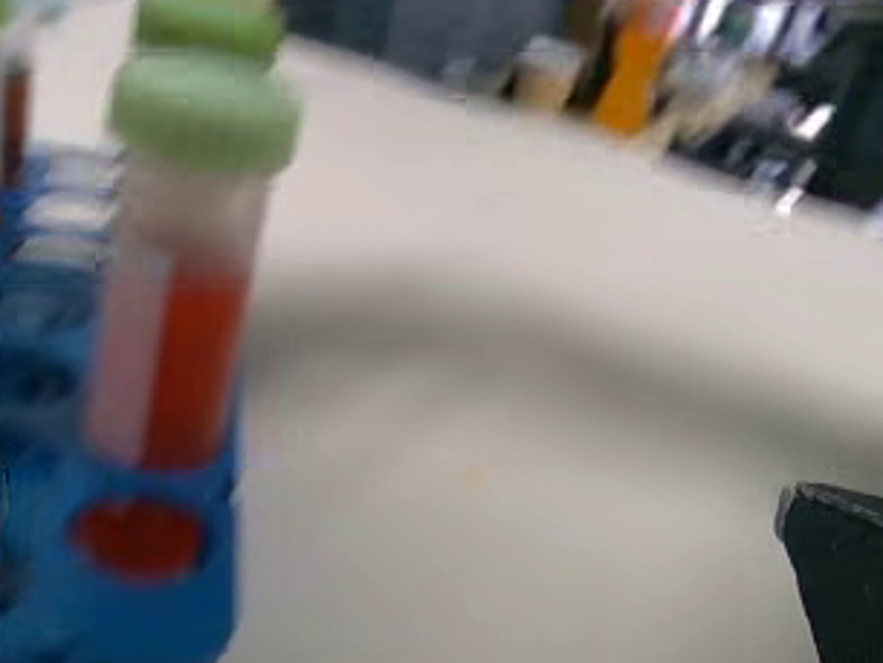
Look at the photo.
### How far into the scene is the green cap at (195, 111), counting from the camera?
195 mm.

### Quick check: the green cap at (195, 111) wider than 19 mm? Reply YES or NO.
YES.

